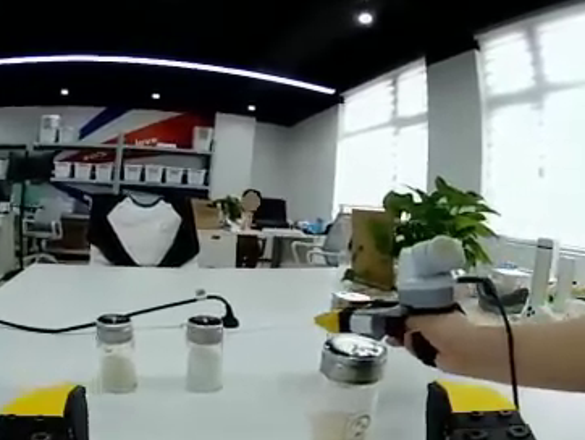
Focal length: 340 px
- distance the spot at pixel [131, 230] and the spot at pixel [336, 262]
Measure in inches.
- 77.3 in.
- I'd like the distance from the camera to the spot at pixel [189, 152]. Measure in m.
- 4.934 m.
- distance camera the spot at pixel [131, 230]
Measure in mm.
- 1224 mm.
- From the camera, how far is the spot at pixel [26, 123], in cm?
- 398.1 cm.
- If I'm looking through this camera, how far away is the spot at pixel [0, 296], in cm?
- 52.7 cm.
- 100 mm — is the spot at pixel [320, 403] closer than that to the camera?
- No.
